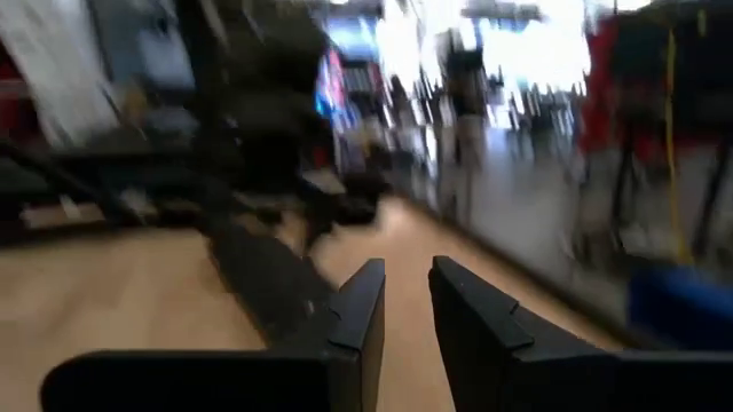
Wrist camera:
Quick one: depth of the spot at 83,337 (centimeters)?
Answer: Looks like 37.8 centimeters.
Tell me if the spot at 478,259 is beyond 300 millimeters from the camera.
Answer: Yes.
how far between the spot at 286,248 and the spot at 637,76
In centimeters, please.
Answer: roughly 276.8 centimeters
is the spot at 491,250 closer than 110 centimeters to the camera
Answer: Yes.
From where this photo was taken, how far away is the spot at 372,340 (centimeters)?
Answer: 6.7 centimeters from the camera.
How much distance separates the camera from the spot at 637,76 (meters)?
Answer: Approximately 2.373 meters.
